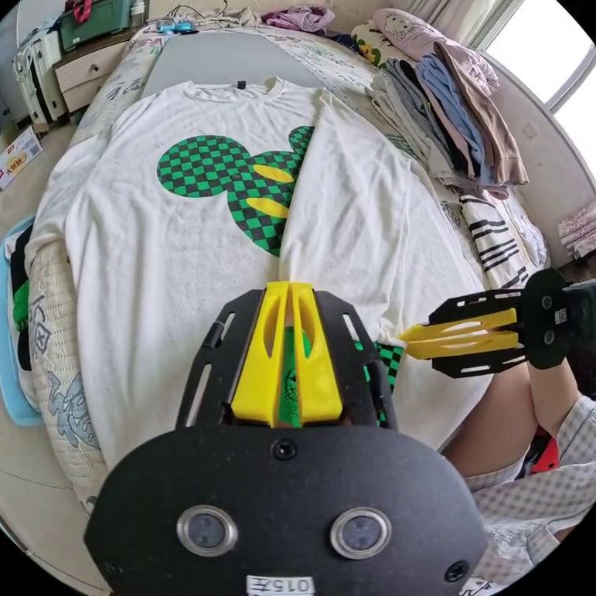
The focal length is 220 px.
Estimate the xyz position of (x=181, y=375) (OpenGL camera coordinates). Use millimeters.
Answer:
(-113, -78, -188)

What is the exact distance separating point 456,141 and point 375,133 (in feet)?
0.881

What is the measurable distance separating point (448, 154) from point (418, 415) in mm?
644

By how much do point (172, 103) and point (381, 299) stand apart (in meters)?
0.551

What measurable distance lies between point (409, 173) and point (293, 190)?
0.948ft

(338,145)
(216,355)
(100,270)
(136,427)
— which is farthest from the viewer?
(338,145)

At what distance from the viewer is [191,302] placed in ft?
0.692

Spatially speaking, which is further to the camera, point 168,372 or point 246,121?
point 246,121

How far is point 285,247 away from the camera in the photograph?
25.0 cm

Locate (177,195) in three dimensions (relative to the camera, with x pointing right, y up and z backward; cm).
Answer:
(-16.0, 13.4, -23.9)

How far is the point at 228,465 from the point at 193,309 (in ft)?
0.627

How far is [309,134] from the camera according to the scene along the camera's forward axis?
13.54 inches

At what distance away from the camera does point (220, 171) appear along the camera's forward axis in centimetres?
26.7

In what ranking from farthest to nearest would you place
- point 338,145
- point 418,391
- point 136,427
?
point 338,145 > point 418,391 > point 136,427

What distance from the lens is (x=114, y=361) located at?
0.552ft

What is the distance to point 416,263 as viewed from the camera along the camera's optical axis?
31.4cm

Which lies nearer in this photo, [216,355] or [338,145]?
[216,355]

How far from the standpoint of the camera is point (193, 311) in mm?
209

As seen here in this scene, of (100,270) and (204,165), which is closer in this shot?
(100,270)

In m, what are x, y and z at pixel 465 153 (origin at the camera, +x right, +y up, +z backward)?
(0.469, 0.381, -0.403)

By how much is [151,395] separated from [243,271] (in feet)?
0.537

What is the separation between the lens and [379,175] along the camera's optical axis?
1.140 feet

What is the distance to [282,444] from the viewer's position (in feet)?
0.168
